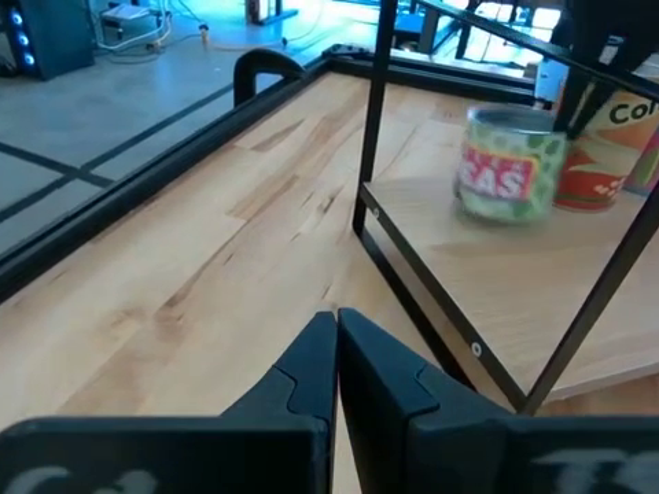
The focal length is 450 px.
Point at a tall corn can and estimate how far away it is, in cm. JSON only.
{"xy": [607, 148], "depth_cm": 29.5}
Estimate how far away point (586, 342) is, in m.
0.23
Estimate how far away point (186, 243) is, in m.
0.35
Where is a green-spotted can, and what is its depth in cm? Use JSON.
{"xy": [512, 159], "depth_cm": 27.0}
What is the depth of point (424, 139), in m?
0.52
